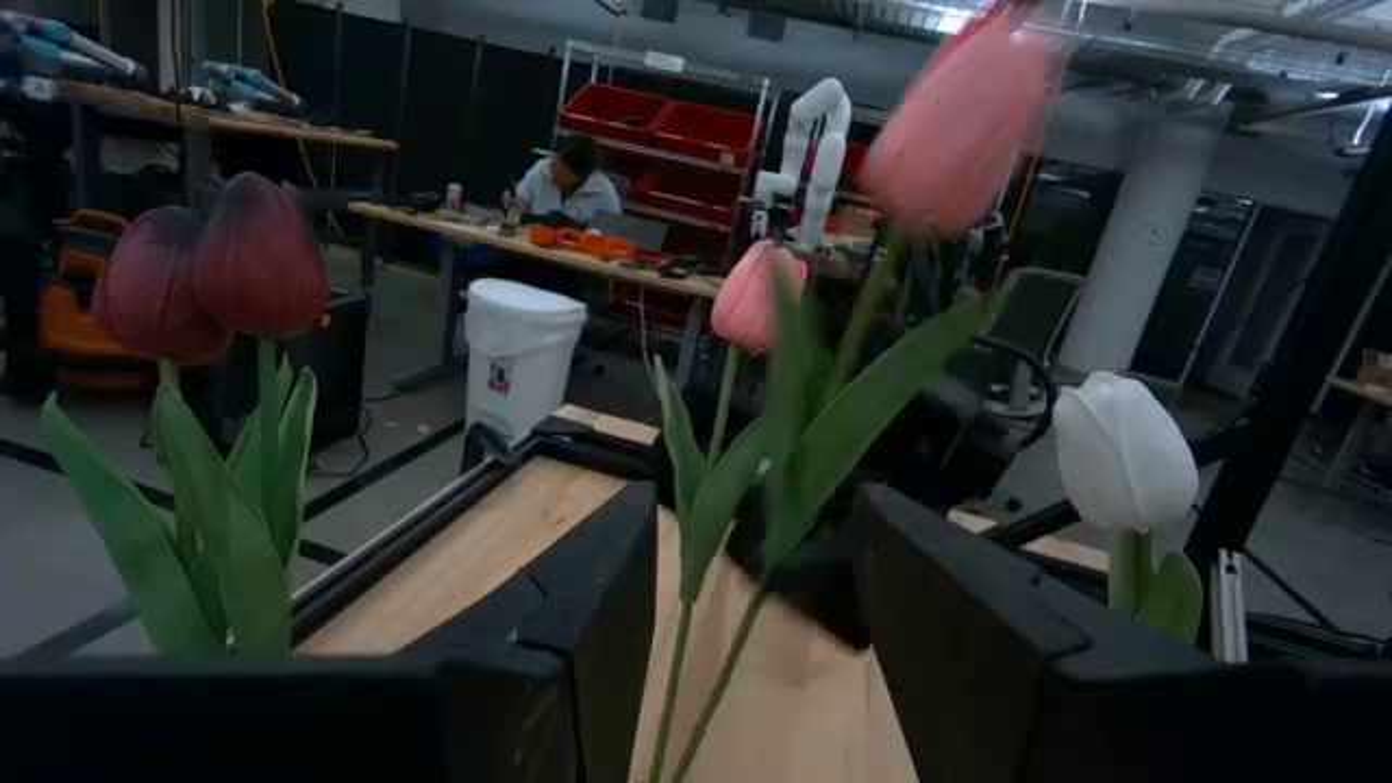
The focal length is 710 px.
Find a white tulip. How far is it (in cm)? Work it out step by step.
Pixel: (1127, 468)
Opposite edges: (1084, 384), (1156, 528)
Size in pixels = √((1156 - 1084)² + (528 - 384)²) = 161 px
True size ≈ 4.7 cm
Depth = focal length · true size / size in pixels = 710 · 4.7 / 161 = 20.7 cm
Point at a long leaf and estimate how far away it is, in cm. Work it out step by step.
Pixel: (127, 523)
Opposite edges: (102, 543), (158, 513)
Size in pixels = √((158 - 102)² + (543 - 513)²) = 64 px
True size ≈ 1.9 cm
Depth = focal length · true size / size in pixels = 710 · 1.9 / 64 = 21.1 cm
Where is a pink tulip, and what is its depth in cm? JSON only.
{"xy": [742, 318], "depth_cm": 29.1}
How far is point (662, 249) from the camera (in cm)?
326.7
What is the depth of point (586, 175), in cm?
332.8
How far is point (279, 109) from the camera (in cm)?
347.1
